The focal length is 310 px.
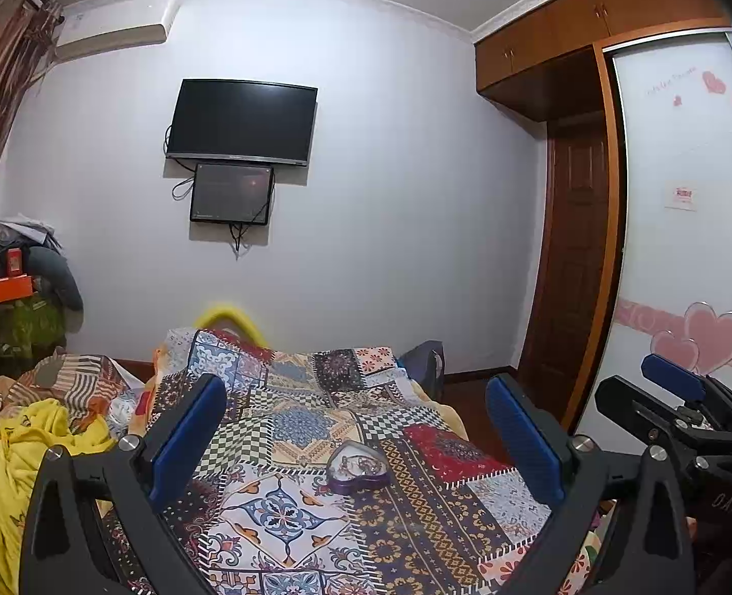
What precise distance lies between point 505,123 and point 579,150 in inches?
22.70

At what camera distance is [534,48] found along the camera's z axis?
3.712ft

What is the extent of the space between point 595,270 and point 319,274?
5.598 feet

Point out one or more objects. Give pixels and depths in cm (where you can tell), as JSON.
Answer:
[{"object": "wall TV", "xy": [241, 120], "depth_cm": 126.5}, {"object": "cluttered stand", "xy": [19, 295]}, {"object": "purple heart-shaped jewelry dish", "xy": [358, 469], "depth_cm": 44.8}, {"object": "patchwork bed cover", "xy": [304, 529], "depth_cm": 32.1}, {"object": "wooden door", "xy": [577, 276], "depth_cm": 173.3}]

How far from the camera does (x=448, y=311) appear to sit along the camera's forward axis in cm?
197.7

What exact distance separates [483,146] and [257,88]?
144.9cm

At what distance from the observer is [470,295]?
2.008 m

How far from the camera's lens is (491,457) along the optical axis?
517mm

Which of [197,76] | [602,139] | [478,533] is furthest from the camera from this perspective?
[602,139]

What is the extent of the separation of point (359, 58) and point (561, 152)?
1.546 m

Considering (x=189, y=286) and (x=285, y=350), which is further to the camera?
(x=285, y=350)

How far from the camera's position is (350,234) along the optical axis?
5.424ft

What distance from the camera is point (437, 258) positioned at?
186.1 cm

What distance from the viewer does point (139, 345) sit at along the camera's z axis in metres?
1.381

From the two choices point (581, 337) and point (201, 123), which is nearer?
point (201, 123)

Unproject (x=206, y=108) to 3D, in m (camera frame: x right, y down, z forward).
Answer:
(-0.780, -0.927, 1.187)

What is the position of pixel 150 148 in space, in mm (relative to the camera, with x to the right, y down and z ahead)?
(-1109, -760, 1192)

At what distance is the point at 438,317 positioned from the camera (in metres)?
1.962
